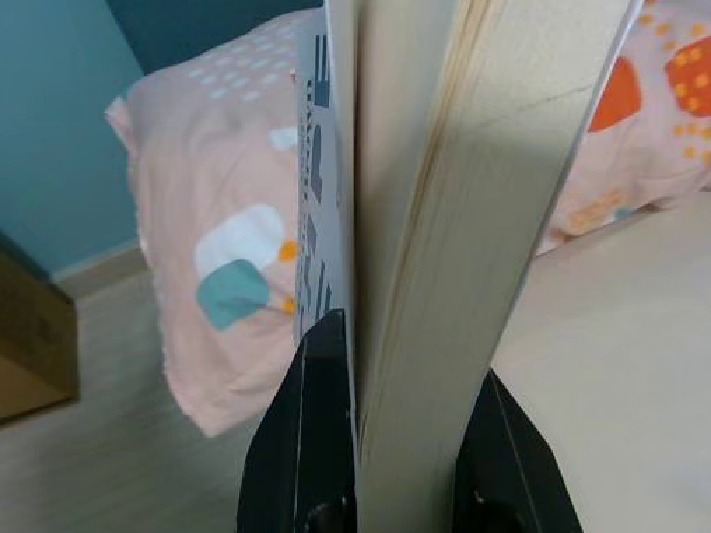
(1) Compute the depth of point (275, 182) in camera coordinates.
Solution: 0.398 meters.
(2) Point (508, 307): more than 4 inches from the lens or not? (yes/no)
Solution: No.
